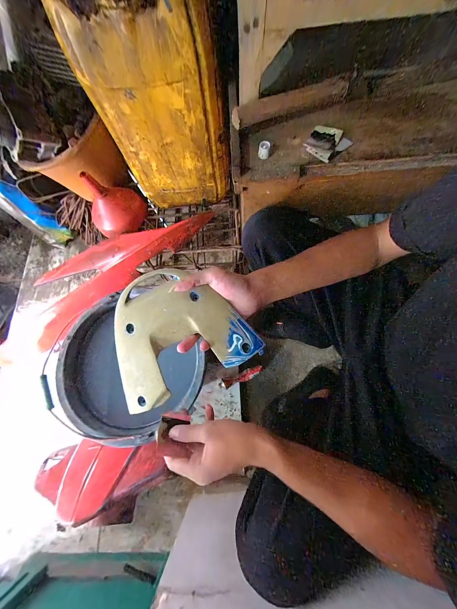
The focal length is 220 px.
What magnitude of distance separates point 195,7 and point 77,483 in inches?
33.97

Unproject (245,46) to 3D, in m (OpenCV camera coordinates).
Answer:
(0.022, -0.338, 0.286)

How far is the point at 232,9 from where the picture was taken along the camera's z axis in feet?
0.84

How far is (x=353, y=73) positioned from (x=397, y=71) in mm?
74

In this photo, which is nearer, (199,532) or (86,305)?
(199,532)

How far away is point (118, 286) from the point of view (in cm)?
56.0

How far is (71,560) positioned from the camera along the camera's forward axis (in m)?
0.55

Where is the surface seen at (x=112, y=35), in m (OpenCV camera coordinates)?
(-0.152, -0.353, 0.287)

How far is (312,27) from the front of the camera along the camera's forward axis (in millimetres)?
272

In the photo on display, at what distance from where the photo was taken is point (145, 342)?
0.30 m

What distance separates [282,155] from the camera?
342 mm

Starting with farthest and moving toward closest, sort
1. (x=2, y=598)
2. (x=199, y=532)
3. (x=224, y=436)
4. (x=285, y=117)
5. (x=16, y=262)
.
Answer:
(x=16, y=262)
(x=2, y=598)
(x=199, y=532)
(x=285, y=117)
(x=224, y=436)

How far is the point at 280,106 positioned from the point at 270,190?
0.385ft

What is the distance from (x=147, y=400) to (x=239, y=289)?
201 mm

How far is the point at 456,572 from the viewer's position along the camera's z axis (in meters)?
0.23

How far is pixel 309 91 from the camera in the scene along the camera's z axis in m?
0.33

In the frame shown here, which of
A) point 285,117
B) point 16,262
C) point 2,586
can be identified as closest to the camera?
point 285,117

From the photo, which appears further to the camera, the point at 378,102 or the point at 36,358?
the point at 36,358

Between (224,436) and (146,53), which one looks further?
(146,53)

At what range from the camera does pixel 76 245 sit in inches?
33.17

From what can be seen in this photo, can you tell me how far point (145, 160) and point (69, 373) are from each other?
47.7 centimetres

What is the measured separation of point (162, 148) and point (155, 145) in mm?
14

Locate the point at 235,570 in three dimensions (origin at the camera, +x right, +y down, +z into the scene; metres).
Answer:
(0.010, 0.390, 0.321)
